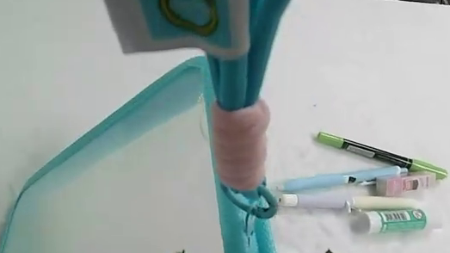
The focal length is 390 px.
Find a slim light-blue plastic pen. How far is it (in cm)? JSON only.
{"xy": [329, 180], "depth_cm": 36.4}
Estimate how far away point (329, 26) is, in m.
0.480
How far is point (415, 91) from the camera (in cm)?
44.7
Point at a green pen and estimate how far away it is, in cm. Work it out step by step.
Position in the image: (415, 165)
Endpoints: (317, 137), (446, 174)
Size in pixels = √((446 − 317)² + (174 − 137)²) = 134 px
True size ≈ 13.4 cm
Distance from the camera = focal length × true size ÷ size in pixels = 390 × 13.4 ÷ 134 = 39.0 cm
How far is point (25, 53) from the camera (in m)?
0.387
